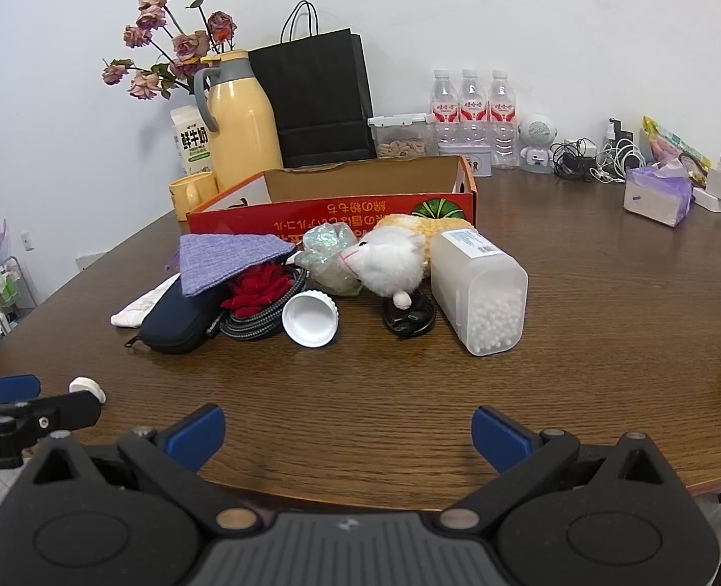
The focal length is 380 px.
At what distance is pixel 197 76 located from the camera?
557 millimetres

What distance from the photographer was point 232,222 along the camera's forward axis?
16.03 inches

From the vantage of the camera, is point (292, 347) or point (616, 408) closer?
point (616, 408)

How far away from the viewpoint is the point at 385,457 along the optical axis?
0.188 meters

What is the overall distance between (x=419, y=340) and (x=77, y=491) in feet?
0.804

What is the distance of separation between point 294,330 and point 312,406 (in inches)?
2.71

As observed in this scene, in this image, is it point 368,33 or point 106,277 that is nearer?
point 106,277

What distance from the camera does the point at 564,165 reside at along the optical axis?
2.381ft

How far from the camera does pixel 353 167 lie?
1.891 feet

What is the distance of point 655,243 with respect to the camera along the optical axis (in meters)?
0.385

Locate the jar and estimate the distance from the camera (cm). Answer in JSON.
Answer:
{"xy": [479, 292], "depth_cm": 23.0}

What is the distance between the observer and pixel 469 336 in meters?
0.240

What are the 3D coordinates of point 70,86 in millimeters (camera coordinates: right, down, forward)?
(-973, -733, 864)

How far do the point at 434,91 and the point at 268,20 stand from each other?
43.9 cm

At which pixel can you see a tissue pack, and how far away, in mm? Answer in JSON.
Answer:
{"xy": [658, 197], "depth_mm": 432}

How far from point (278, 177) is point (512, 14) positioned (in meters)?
0.640

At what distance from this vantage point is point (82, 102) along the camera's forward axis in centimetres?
89.3

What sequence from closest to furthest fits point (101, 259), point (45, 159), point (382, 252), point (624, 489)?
point (624, 489) → point (382, 252) → point (101, 259) → point (45, 159)

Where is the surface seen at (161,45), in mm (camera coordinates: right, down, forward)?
(-540, -699, 780)
